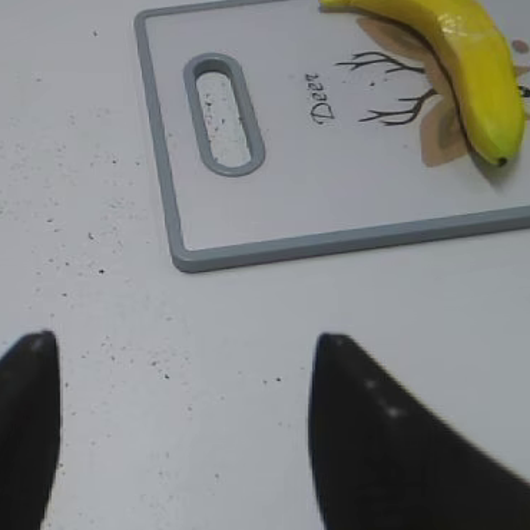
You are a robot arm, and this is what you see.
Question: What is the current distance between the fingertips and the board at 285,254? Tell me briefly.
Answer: 278mm.

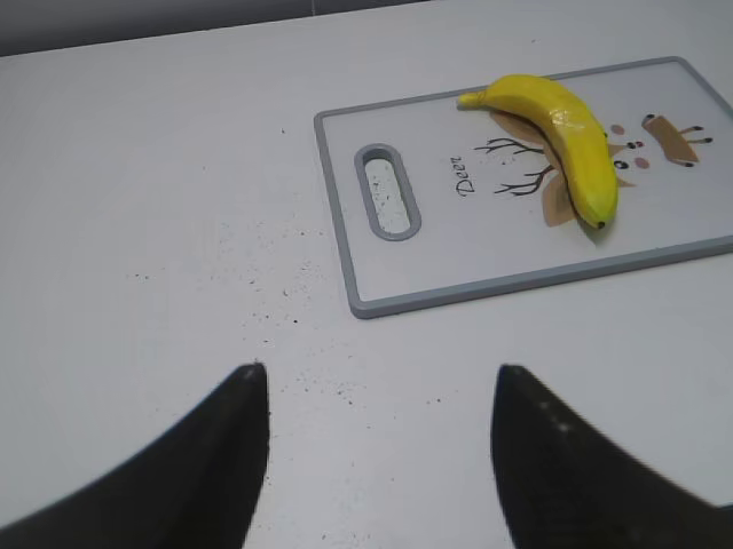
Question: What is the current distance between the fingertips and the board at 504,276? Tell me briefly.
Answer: 298mm.

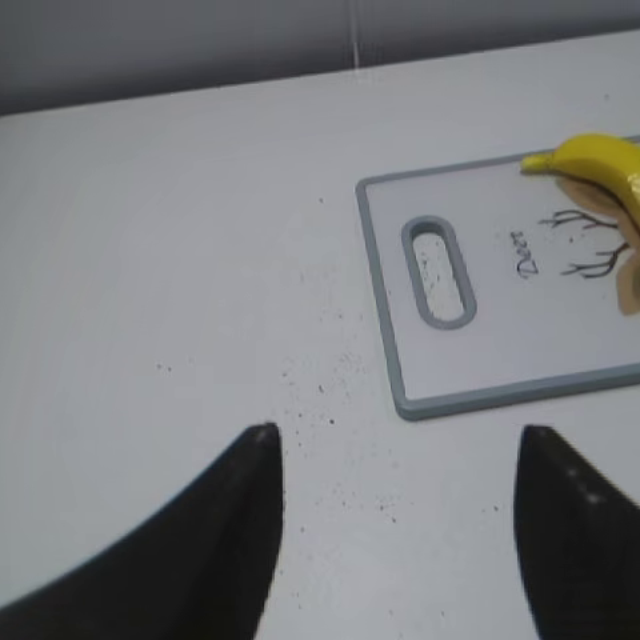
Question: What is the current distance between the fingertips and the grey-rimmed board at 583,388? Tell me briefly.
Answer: 306mm.

